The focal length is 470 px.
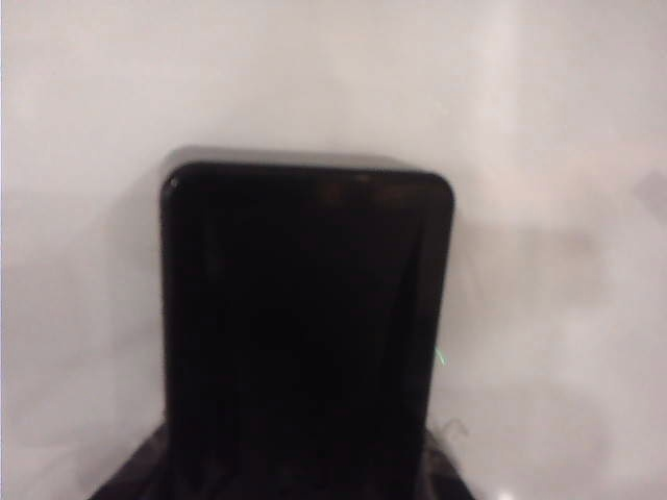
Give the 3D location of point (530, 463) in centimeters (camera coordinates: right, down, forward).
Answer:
(5.5, 6.1, 13.8)

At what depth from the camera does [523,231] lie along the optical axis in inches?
4.12

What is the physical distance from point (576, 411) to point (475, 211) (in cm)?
7.7

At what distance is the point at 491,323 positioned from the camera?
11.1cm

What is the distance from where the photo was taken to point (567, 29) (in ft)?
0.296

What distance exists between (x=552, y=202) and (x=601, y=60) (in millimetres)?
30

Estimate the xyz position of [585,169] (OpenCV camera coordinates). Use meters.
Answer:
(0.053, -0.018, 0.104)

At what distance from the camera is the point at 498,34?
0.087 metres

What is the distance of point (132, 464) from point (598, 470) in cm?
14.3

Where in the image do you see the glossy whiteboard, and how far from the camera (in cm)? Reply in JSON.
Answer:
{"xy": [552, 157], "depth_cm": 10.0}

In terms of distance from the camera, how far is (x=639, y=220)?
0.117 meters

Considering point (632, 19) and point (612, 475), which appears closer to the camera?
point (632, 19)

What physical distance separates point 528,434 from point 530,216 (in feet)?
0.217

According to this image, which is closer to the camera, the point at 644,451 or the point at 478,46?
the point at 478,46

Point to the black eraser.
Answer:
(309,333)

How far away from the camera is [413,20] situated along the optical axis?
0.086 meters

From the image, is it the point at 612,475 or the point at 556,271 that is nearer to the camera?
the point at 556,271

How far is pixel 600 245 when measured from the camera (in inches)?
4.53

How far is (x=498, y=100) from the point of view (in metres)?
0.092
